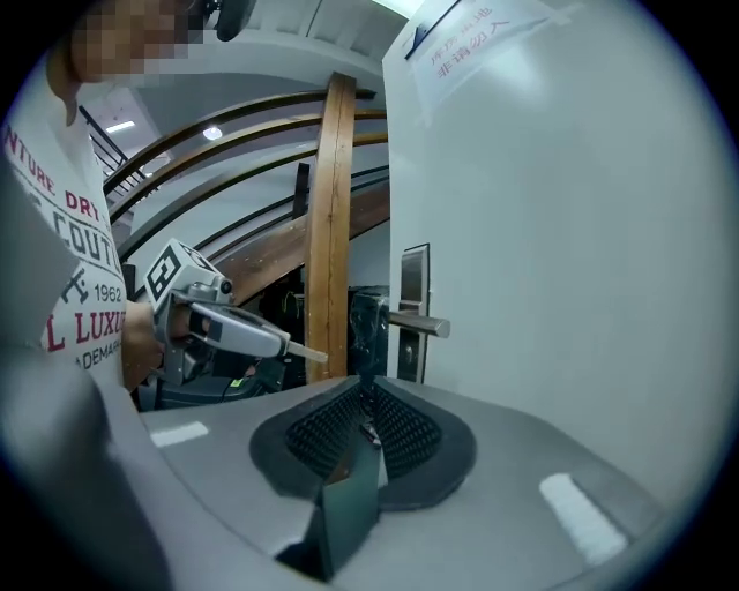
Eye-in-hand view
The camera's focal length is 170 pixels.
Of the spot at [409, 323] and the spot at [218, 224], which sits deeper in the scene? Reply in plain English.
The spot at [218, 224] is the more distant one.

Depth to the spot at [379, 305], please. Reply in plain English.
That's 40.4 inches.

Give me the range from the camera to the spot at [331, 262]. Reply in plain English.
It's about 26.4 inches away.

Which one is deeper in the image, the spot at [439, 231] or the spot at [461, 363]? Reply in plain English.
I think the spot at [439, 231].

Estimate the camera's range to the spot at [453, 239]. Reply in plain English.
It's 9.7 inches away.

